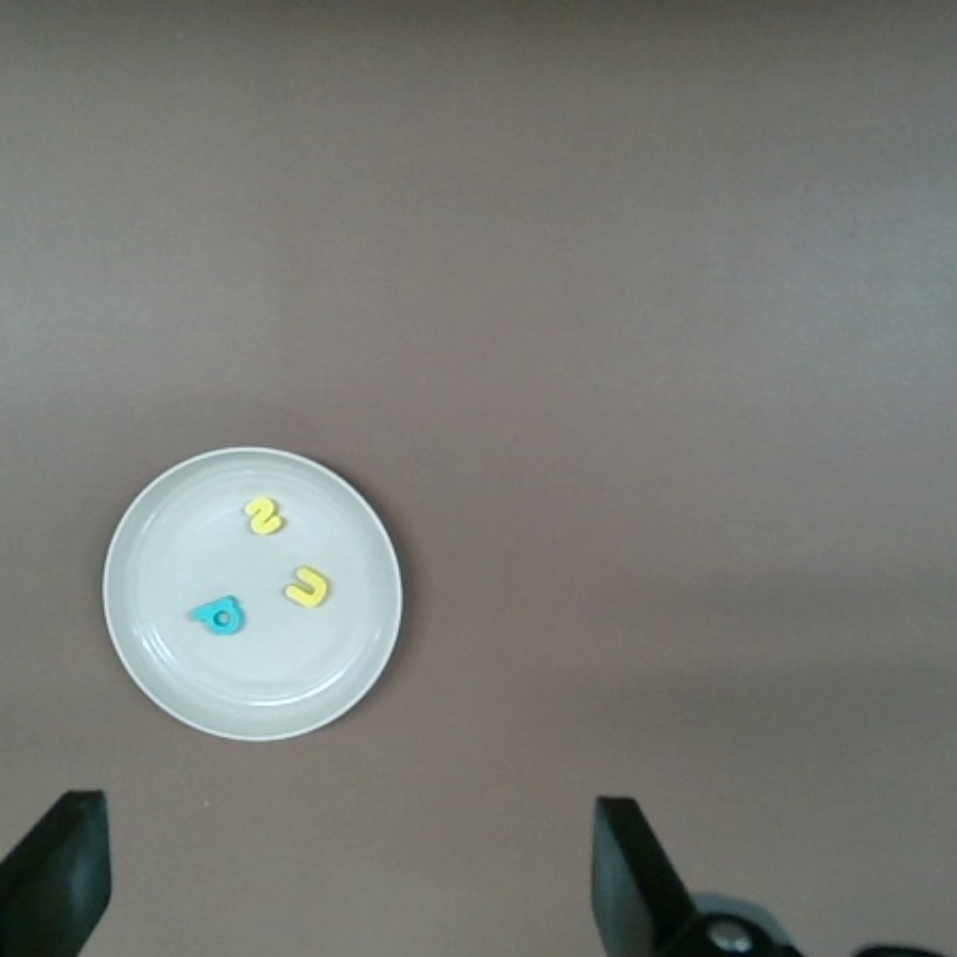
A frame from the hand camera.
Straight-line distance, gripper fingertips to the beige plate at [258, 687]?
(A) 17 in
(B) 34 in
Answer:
A
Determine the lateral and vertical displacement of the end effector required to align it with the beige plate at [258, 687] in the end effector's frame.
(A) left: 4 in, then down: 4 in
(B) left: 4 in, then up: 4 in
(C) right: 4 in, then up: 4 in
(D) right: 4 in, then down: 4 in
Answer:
A
